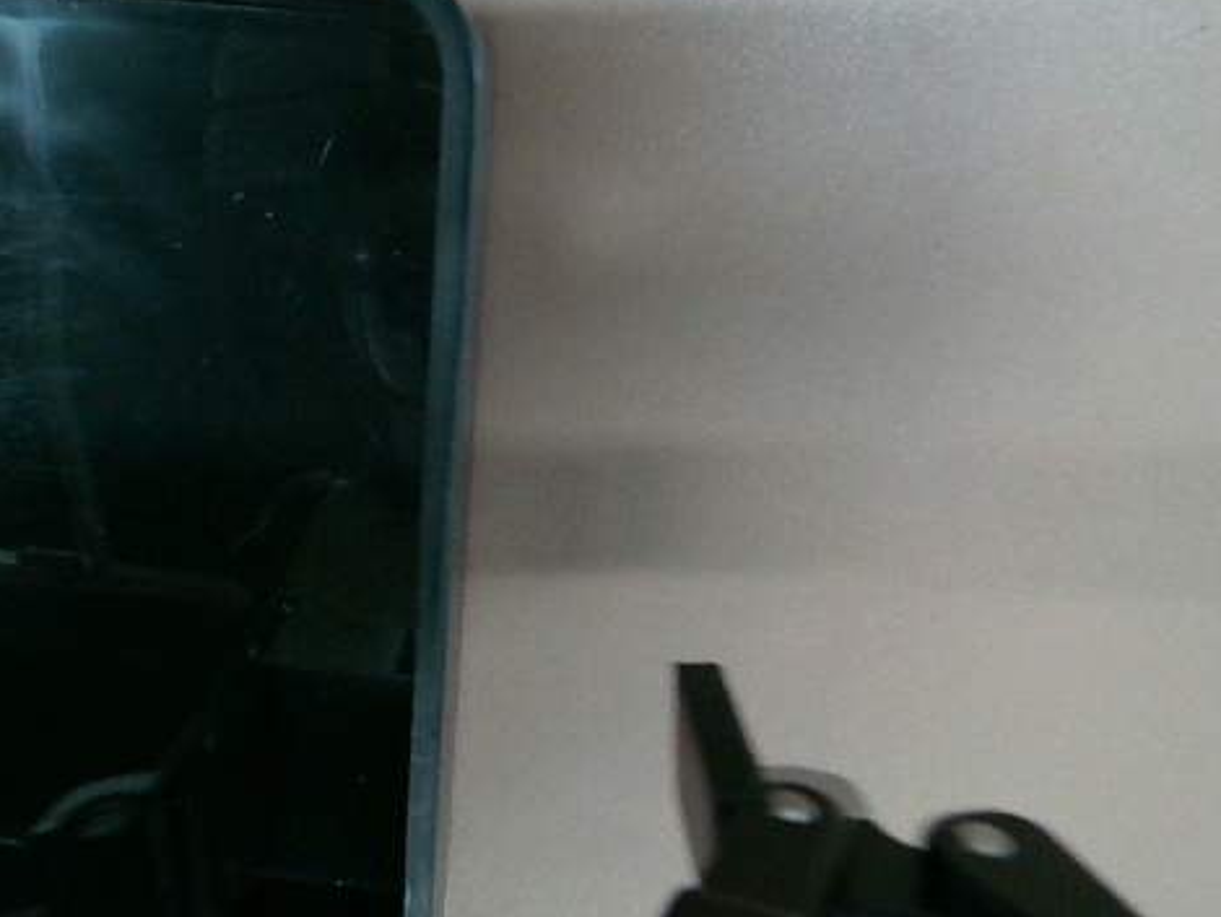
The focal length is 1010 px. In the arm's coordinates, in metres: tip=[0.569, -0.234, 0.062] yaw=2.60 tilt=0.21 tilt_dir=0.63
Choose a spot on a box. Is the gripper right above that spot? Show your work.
Box: at (445, 235)
Spot straight below the gripper: (475, 707)
Error right in the image ≈ 0.003 m
Error up in the image ≈ 0.084 m
Image right, in the arm's axes = (cos(yaw), sin(yaw)) = (cos(2.60), sin(2.60)) = (-0.857, 0.516)
Image up, in the arm's axes = (-sin(yaw), cos(yaw)) = (-0.516, -0.857)
Move = error right × image right + error up × image up = 0.003 × (-0.857, 0.516) + 0.084 × (-0.516, -0.857) = (-0.046, -0.070) m
New position = tip + move = (0.569, -0.234) + (-0.046, -0.070) = (0.523, -0.304) m
Length of the move = √((-0.046)² + (-0.070)²) = 0.084 m
Lined up (within 0.02 m)? 0.084 ≥ 0.02, so no
